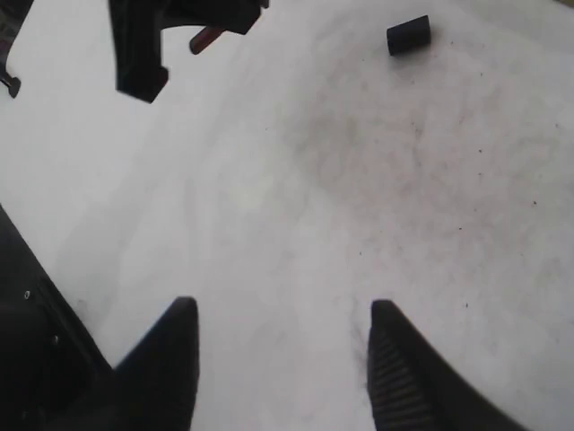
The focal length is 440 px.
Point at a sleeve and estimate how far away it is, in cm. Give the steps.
Position in the image: (409, 34)
Edges: (388, 44), (429, 30)
Span in the image = √((429 - 388)² + (44 - 30)²) = 43 px
Real span ≈ 3.0 cm
Depth = focal length · real span / span in the image = 440 · 3.0 / 43 = 30.7 cm
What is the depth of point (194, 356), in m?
0.11
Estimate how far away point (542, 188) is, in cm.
27.6
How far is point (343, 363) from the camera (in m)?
0.31
